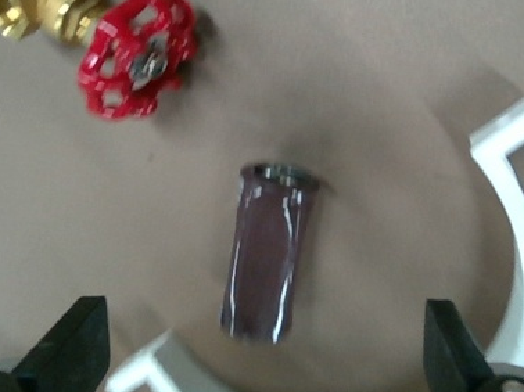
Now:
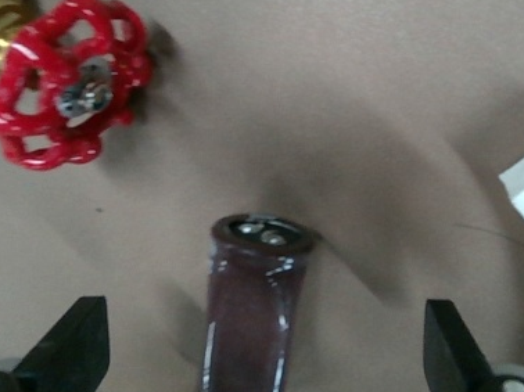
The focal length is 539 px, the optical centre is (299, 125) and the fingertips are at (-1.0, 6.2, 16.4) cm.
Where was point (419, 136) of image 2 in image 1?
[405, 103]
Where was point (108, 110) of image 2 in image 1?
[163, 76]
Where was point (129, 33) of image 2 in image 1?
[181, 16]
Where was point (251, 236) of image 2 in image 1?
[271, 179]
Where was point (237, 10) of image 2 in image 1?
[266, 0]
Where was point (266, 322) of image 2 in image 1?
[281, 243]
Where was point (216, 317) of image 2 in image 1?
[242, 239]
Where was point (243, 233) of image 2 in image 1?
[265, 177]
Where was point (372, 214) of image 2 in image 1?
[366, 164]
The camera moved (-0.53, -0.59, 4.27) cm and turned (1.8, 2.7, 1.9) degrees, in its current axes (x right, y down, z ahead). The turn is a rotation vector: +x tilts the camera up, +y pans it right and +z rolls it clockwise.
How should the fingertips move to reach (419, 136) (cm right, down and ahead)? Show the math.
Match in image 1: (405, 103)
Lens distortion: small
With the camera's turn undone = (405, 103) rotated by (-1.8, -2.7, -1.9) degrees = (378, 117)
Disparity in x = 378 - 419 = -41 px
Pixels from centre = 378 - 299 = 79 px
Depth = (focal length · move right - pixels from centre · move ahead) / disparity = (539 · (-0.53) - 79 · 4.27) / (-41) = (-285.67 - 337.33) / (-41) = -623 / (-41) = 15.2 cm
Right of the camera = (x - centre x) · depth / focal length = (419 - 299) · 15.2 / 539 = 3.4 cm
Down from the camera = (y - centre y) · depth / focal length = (136 - 125) · 15.2 / 539 = 0.3 cm
From the fingertips = (right, down, depth) - fingertips = (3.4, 0.3, 15.2) - (-1.0, 6.2, 16.4) = (4.4, -5.9, -1.2) cm
Is that point where the fingertips would close? no
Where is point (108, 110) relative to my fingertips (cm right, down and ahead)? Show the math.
Match in image 1: (163, 76)
Lens distortion: small
With the camera's turn undone = (163, 76) rotated by (-1.8, -2.7, -1.9) degrees = (135, 98)
Disparity in x = 135 - 108 = 27 px
Pixels from centre = 135 - 299 = -164 px
Depth = (focal length · move right - pixels from centre · move ahead) / disparity = (539 · (-0.53) - (-164) · 4.27) / 27 = (-285.67 - (-700.28)) / 27 = 414.61 / 27 = 15.4 cm
Right of the camera = (x - centre x) · depth / focal length = (108 - 299) · 15.4 / 539 = -5.5 cm
Down from the camera = (y - centre y) · depth / focal length = (110 - 125) · 15.4 / 539 = -0.4 cm
From the fingertips = (right, down, depth) - fingertips = (-5.5, -0.4, 15.4) - (-1.0, 6.2, 16.4) = (-4.5, -6.6, -1.0) cm
Is that point where the fingertips would close? no
